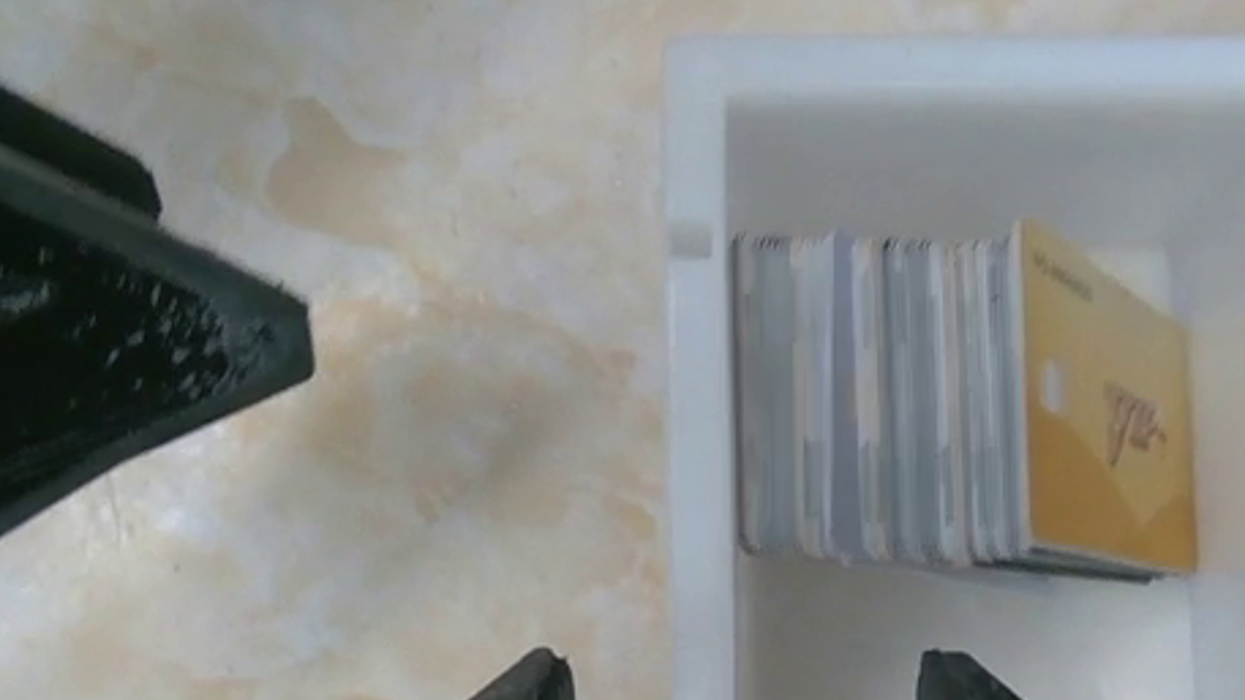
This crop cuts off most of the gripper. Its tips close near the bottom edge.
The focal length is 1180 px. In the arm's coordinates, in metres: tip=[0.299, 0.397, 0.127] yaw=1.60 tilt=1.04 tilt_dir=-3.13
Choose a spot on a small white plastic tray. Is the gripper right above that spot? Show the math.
Small white plastic tray: pixel (1194, 148)
Going straight down, the gripper lands at: (748, 678)
Offset right in the image ≈ 0.079 m
Offset up in the image ≈ 0.095 m
Image right, in the arm's axes = (cos(yaw), sin(yaw)) = (cos(1.60), sin(1.60)) = (-0.029, 1.000)
Image up, in the arm's axes = (-sin(yaw), cos(yaw)) = (-1.000, -0.029)
Move = offset right × image right + offset up × image up = 0.079 × (-0.029, 1.000) + 0.095 × (-1.000, -0.029) = (-0.097, 0.076) m
New position = tip + move = (0.299, 0.397) + (-0.097, 0.076) = (0.202, 0.473) m
Length of the move = √((-0.097)² + 0.076²) = 0.123 m
Lined up (within 0.02 m)? 0.123 ≥ 0.02, so no
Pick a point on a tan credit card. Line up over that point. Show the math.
Tan credit card: pixel (1107, 350)
Going straight down, the gripper lands at: (748, 678)
Offset right in the image ≈ 0.067 m
Offset up in the image ≈ 0.062 m
Image right, in the arm's axes = (cos(yaw), sin(yaw)) = (cos(1.60), sin(1.60)) = (-0.029, 1.000)
Image up, in the arm's axes = (-sin(yaw), cos(yaw)) = (-1.000, -0.029)
Move = offset right × image right + offset up × image up = 0.067 × (-0.029, 1.000) + 0.062 × (-1.000, -0.029) = (-0.064, 0.065) m
New position = tip + move = (0.299, 0.397) + (-0.064, 0.065) = (0.235, 0.462) m
Length of the move = √((-0.064)² + 0.065²) = 0.091 m
Lined up before the move (within 0.02 m)? 0.091 ≥ 0.02, so no
